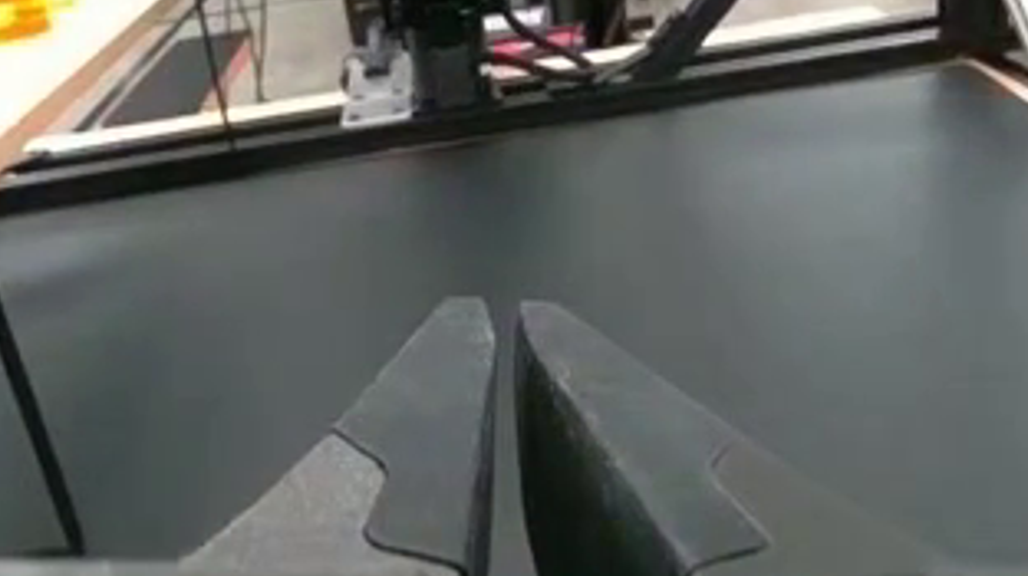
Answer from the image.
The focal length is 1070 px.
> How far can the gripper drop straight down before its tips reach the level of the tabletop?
19 cm
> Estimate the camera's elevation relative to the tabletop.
25 cm
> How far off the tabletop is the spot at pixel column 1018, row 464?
0 cm
